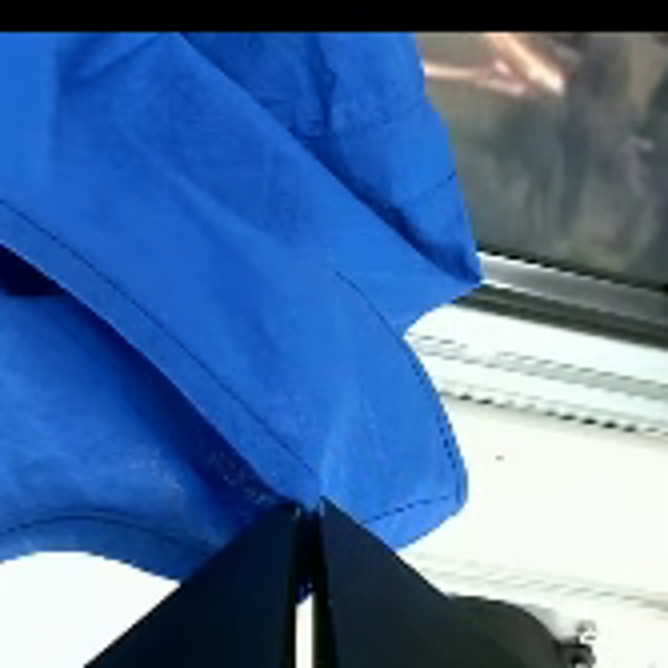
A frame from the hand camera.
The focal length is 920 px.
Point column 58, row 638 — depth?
17.2 in

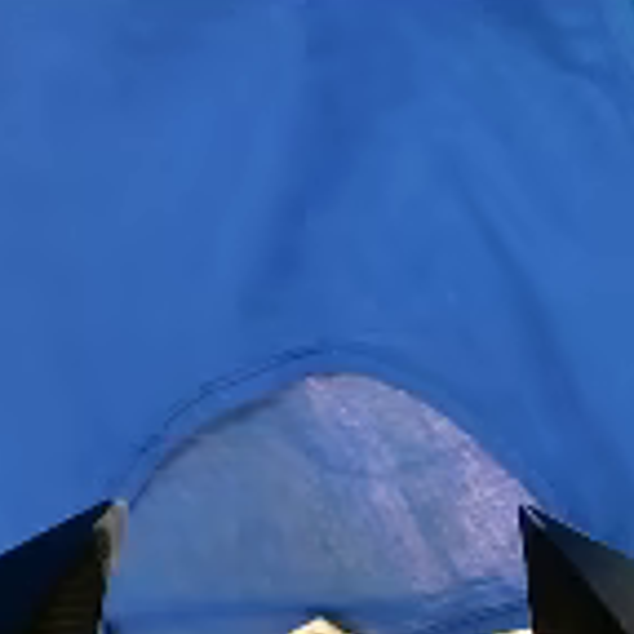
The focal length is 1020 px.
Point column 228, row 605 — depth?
12.9 in

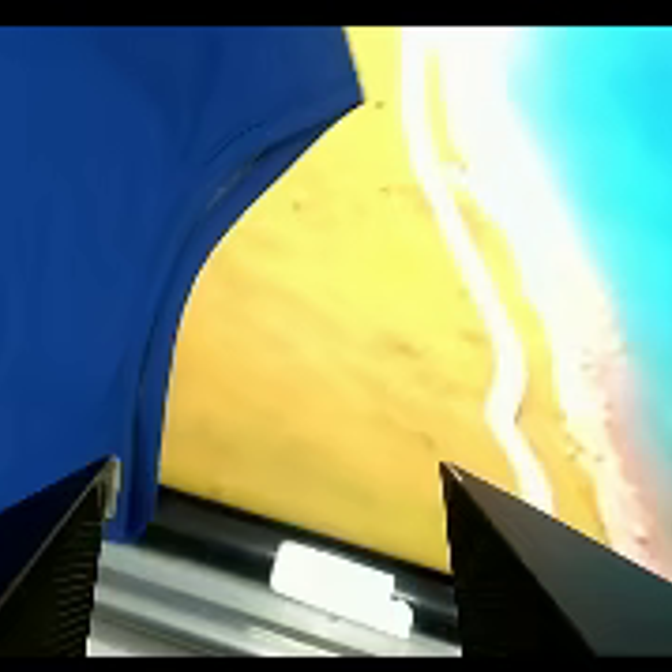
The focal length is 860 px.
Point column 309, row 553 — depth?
12.9 in

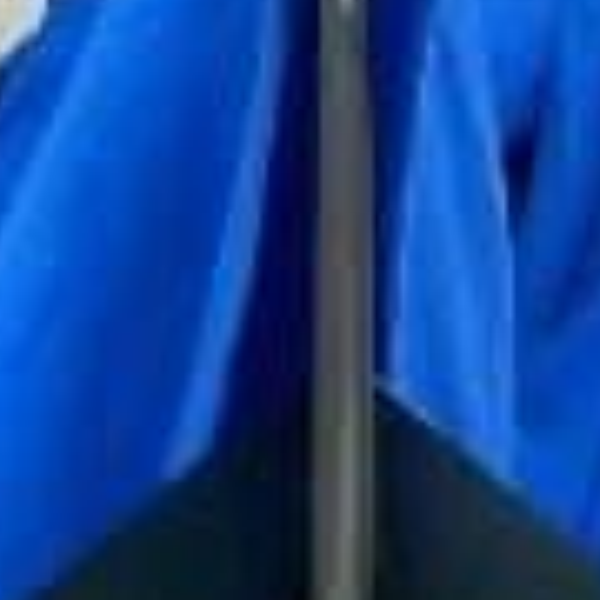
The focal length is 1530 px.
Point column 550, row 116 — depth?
18.5 in

